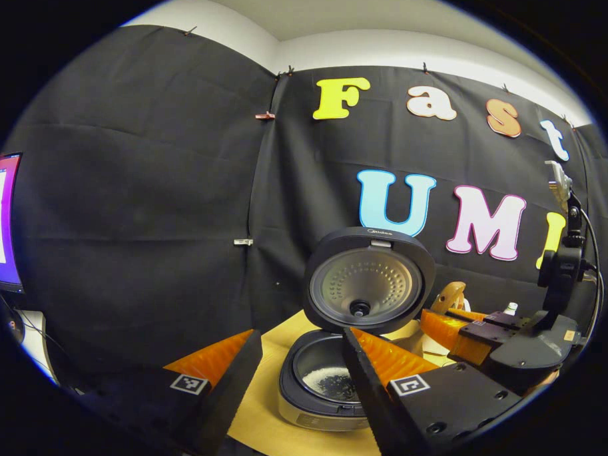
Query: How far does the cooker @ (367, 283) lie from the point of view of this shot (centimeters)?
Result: roughly 37.2 centimeters
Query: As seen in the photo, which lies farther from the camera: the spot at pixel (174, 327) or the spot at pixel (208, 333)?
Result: the spot at pixel (208, 333)
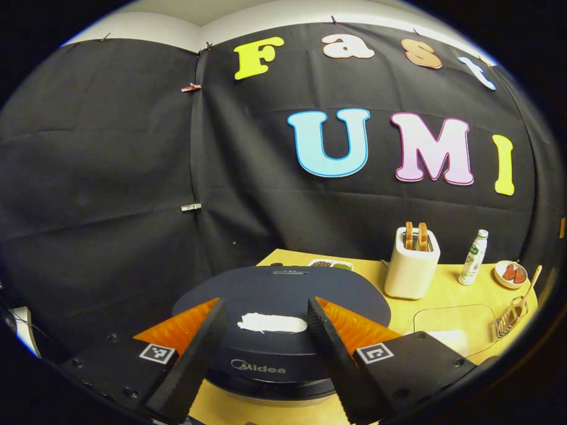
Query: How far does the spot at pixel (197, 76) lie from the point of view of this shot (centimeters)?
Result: roughly 78.8 centimeters
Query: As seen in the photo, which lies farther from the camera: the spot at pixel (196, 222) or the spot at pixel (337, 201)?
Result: the spot at pixel (196, 222)
